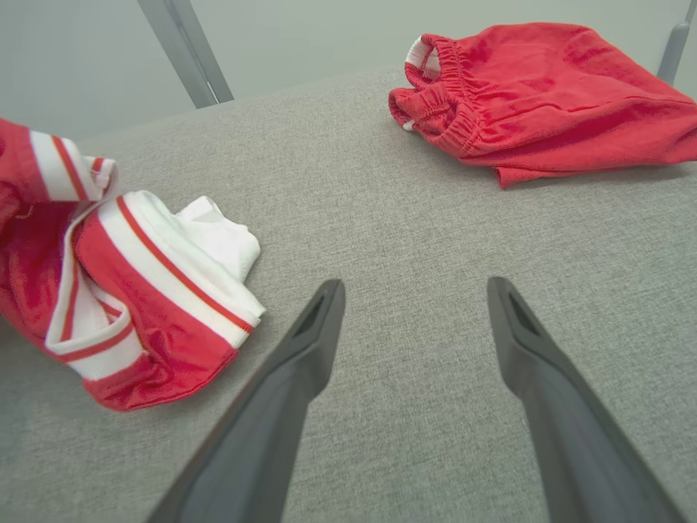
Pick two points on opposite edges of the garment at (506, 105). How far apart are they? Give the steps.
Physical size ≈ 19.1 cm
Edges: (396, 119), (669, 86)
Size in the image = √((669 - 396)² + (119 - 86)²) = 275 px
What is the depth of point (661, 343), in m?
0.159
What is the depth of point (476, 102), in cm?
25.3
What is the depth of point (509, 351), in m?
0.087
